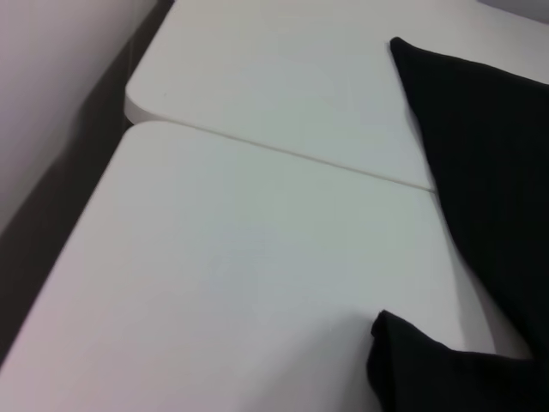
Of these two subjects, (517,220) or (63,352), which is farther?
(517,220)

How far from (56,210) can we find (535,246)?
373mm

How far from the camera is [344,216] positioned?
34.4 centimetres

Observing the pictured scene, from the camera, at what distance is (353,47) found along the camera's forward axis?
1.832 ft

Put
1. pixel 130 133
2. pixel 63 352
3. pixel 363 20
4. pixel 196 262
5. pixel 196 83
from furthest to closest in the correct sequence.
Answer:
pixel 363 20 → pixel 196 83 → pixel 130 133 → pixel 196 262 → pixel 63 352

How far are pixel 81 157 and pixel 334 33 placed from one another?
0.299 metres

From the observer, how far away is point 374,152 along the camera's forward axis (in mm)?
412

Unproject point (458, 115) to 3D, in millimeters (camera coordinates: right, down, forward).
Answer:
(179, -89, 496)

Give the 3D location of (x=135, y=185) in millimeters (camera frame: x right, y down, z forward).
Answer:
(-79, -14, 312)

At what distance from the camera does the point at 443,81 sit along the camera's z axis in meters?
0.543

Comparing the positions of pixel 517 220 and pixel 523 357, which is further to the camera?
pixel 517 220

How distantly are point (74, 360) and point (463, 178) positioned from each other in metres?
0.317

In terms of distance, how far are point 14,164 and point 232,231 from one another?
16.5cm

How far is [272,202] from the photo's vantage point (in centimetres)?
33.5

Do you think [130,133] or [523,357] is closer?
[523,357]

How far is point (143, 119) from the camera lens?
373 mm

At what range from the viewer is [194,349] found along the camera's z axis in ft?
0.790

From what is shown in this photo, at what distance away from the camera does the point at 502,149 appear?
1.535 ft

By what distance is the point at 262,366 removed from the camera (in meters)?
0.244

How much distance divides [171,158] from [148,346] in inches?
5.59

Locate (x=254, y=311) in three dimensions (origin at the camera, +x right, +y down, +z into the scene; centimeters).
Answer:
(-0.7, 5.2, 26.6)

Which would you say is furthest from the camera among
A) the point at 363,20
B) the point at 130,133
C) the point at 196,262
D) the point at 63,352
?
the point at 363,20

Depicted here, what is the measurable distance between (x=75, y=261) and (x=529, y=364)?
24.4cm
